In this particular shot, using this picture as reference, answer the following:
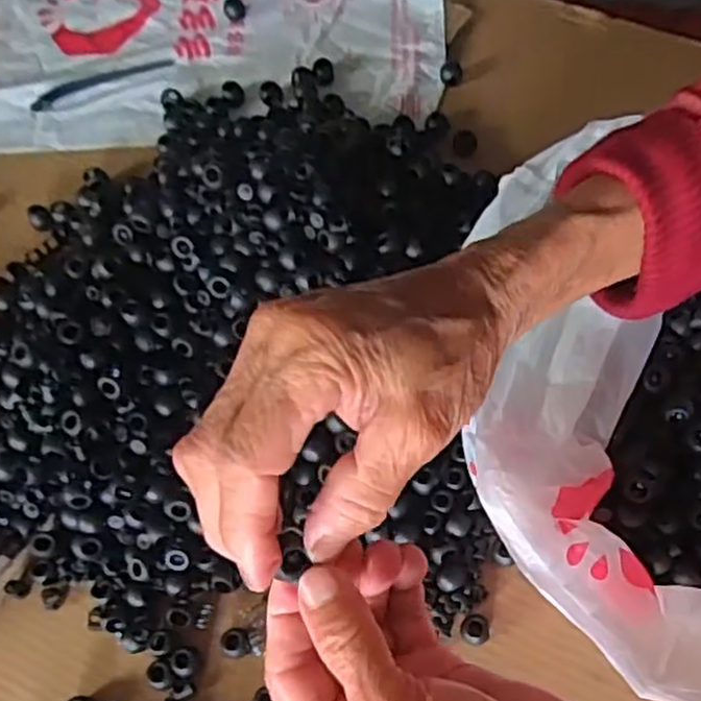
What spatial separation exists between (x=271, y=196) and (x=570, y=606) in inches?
11.42

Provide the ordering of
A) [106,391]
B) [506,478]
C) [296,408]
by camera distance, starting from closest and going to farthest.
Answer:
[296,408]
[506,478]
[106,391]

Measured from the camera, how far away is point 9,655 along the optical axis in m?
0.40

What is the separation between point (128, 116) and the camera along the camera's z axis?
611 millimetres

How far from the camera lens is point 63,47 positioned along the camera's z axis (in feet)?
2.16

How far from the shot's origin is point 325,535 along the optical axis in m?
0.23

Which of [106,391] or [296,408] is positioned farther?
[106,391]

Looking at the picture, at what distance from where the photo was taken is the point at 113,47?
2.129 feet

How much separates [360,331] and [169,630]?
23.7cm

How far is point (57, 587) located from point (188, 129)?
321 mm

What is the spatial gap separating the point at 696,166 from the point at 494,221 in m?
0.15

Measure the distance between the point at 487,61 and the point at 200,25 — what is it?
213 mm

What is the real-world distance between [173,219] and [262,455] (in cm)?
29.7

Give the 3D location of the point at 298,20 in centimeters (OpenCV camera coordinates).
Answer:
(-3.0, -22.5, 63.6)

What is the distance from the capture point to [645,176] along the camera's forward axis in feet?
0.90

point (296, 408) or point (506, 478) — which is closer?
point (296, 408)

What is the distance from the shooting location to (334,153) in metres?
0.51

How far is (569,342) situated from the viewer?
35.8 centimetres

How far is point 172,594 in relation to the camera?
0.39 meters

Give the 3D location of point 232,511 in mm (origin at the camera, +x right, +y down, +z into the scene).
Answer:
(-33, 48, 216)

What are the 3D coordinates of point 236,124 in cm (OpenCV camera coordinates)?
(-6.9, -13.6, 56.1)

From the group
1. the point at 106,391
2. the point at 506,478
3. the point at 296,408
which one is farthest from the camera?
the point at 106,391
